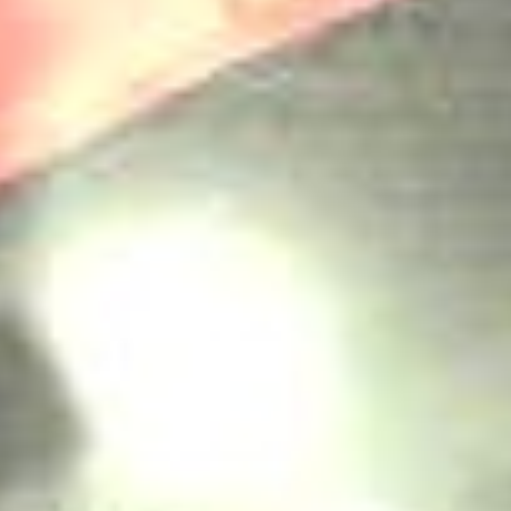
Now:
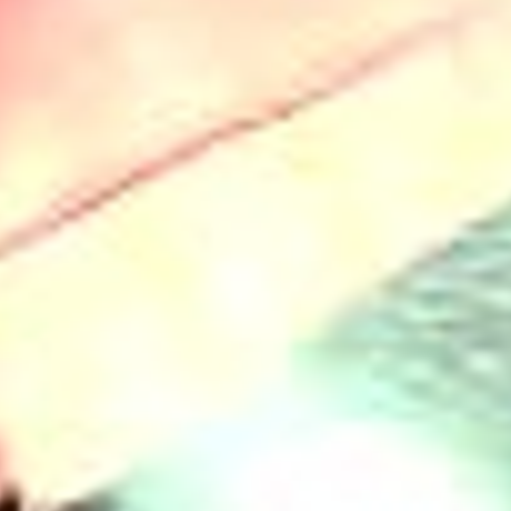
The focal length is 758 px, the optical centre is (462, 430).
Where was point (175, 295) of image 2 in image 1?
[184, 55]
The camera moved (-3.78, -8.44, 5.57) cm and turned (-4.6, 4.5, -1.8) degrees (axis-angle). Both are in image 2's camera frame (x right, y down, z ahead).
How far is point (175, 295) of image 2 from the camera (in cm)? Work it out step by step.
In image 1: (184, 55)
Lens distortion: too large to triangulate
Depth: about 9.0 cm
